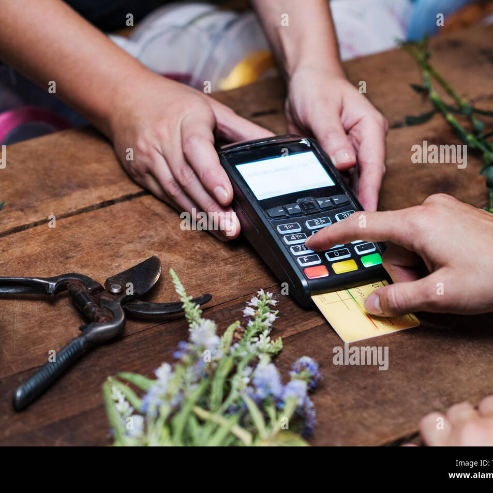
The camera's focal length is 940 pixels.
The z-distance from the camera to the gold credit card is 0.669 m.
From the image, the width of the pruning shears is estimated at 0.054 m.
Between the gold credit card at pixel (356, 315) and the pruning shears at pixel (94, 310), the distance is 0.185 m.
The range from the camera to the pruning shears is 0.645 m.
